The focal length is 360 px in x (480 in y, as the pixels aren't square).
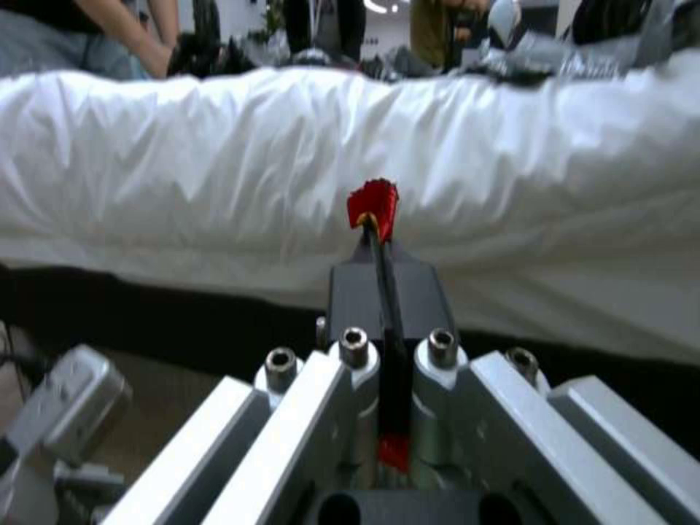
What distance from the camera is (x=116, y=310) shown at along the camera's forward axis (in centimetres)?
59.6

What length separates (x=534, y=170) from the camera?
319 millimetres

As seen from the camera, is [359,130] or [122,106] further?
[122,106]

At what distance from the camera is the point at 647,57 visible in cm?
31.4

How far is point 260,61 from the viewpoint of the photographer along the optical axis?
660 mm

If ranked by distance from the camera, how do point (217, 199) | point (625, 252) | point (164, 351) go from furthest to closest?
point (164, 351)
point (217, 199)
point (625, 252)

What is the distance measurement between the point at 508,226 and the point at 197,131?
1.274 ft

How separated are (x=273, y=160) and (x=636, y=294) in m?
0.407

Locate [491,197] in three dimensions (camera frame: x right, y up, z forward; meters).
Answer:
(0.135, 0.046, 0.338)

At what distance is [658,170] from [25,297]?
0.905 m

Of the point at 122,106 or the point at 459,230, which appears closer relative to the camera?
the point at 459,230

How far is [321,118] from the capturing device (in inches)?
16.54

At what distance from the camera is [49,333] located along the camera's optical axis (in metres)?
0.661

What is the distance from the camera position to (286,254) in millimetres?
451

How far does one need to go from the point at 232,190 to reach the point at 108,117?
21.3 centimetres

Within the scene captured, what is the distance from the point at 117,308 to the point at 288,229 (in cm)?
36.2

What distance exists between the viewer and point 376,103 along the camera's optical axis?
0.404 metres

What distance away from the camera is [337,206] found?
0.396 meters

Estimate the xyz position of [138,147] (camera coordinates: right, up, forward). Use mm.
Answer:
(-286, 117, 483)

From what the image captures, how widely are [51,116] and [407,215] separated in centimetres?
53.2

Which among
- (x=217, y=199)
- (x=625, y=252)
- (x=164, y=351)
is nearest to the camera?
(x=625, y=252)

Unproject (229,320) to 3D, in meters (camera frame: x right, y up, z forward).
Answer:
(-0.180, -0.065, 0.537)
